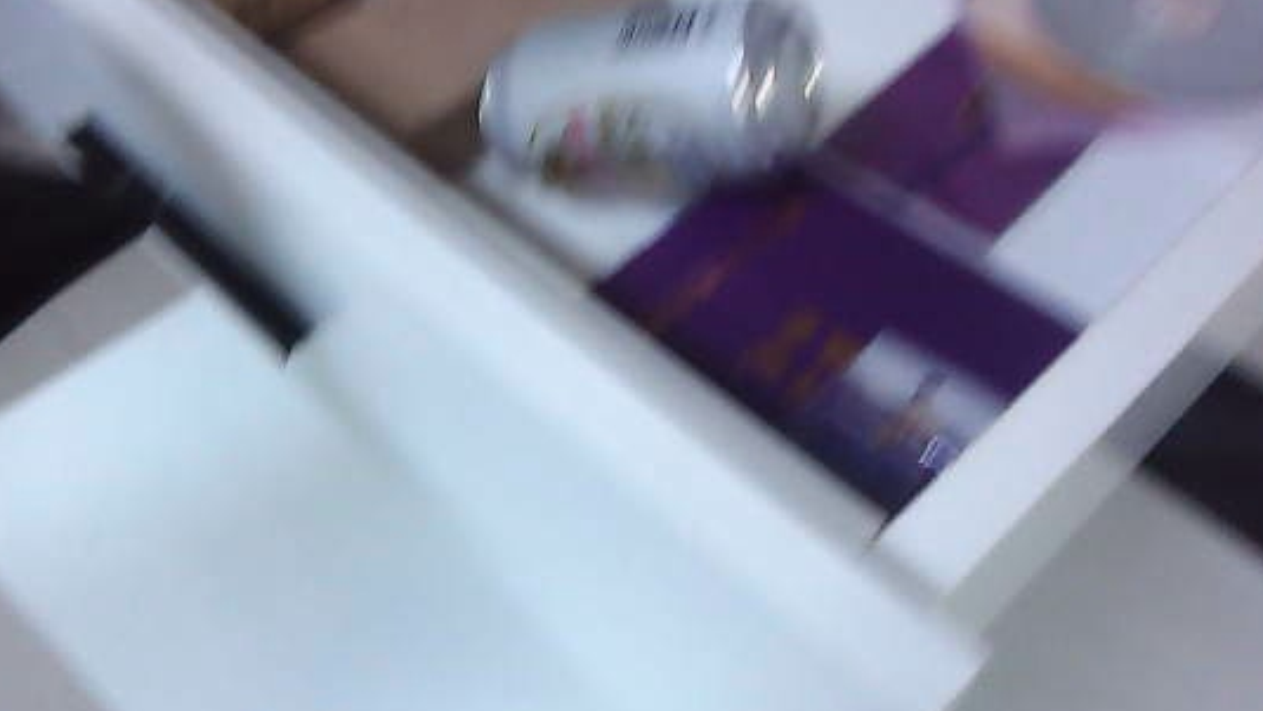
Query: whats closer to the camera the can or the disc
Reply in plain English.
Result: Pretty sure it's the can.
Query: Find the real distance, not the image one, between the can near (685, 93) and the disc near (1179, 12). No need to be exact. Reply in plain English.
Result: 24 centimeters or so.
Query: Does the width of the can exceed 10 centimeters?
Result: No.
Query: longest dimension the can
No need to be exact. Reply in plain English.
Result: around 12 centimeters
